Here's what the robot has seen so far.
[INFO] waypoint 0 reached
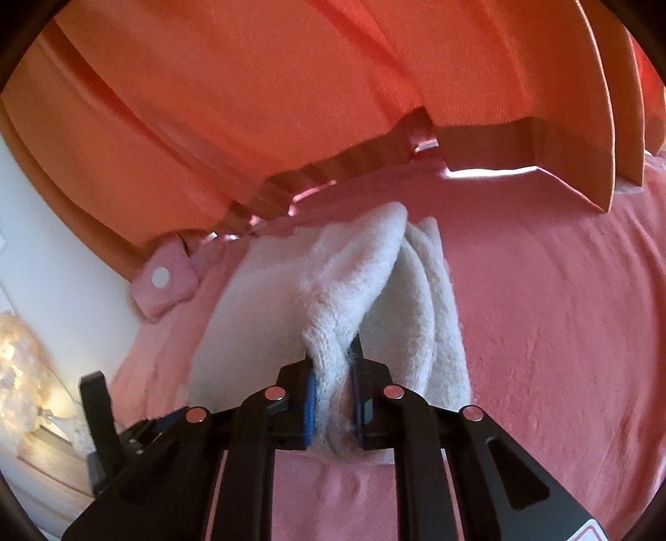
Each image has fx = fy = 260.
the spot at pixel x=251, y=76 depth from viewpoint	24.0 centimeters
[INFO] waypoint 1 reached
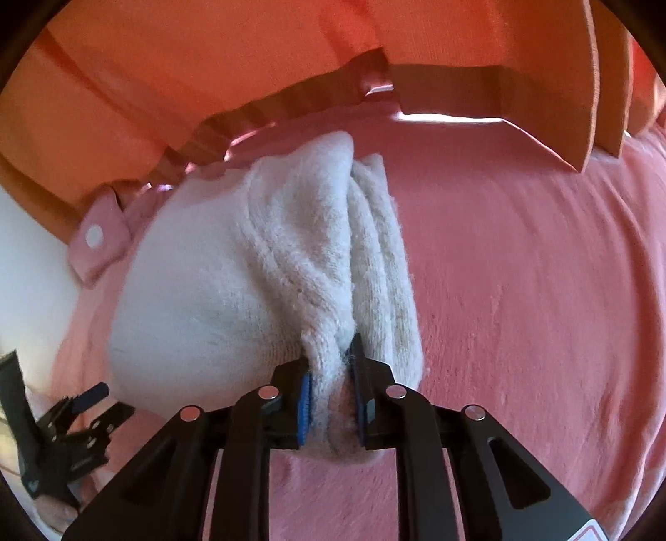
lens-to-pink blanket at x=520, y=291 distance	14.3 centimeters
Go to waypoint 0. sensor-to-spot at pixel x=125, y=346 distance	54.7 centimeters
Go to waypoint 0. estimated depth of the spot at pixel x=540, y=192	22.1 centimeters
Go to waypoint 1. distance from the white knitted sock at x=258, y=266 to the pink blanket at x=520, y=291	17.3 centimeters
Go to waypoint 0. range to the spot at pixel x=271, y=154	35.7 centimeters
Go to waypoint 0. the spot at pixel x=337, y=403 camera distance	9.6 centimeters
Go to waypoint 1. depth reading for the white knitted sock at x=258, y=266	14.5 centimeters
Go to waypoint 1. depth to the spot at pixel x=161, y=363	13.7 centimeters
